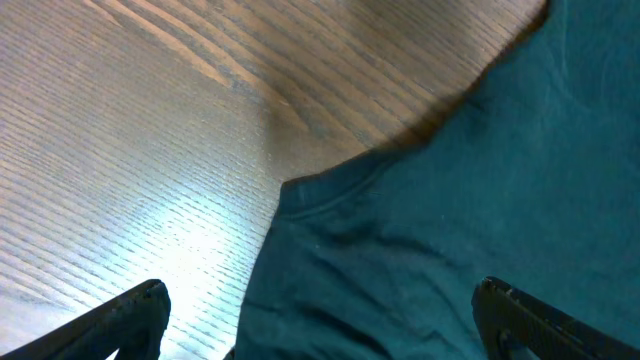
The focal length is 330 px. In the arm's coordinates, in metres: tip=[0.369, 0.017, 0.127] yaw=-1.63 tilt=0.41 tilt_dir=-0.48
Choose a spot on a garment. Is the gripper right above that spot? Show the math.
Garment: at (505, 203)
Spot straight below the gripper: (287, 211)
Error right in the image ≈ 0.171 m
Error up in the image ≈ 0.004 m
Image right, in the arm's axes = (cos(yaw), sin(yaw)) = (cos(-1.63), sin(-1.63)) = (-0.059, -0.998)
Image up, in the arm's axes = (-sin(yaw), cos(yaw)) = (0.998, -0.059)
Move = error right * image right + error up * image up = 0.171 * (-0.059, -0.998) + 0.004 * (0.998, -0.059) = (-0.006, -0.171) m
New position = tip + move = (0.369, 0.017) + (-0.006, -0.171) = (0.363, -0.154) m
Distance to move = sqrt((-0.006)^2 + (-0.171)^2) = 0.171 m
Lined up (within 0.02 m)? 0.171 >= 0.02, so no
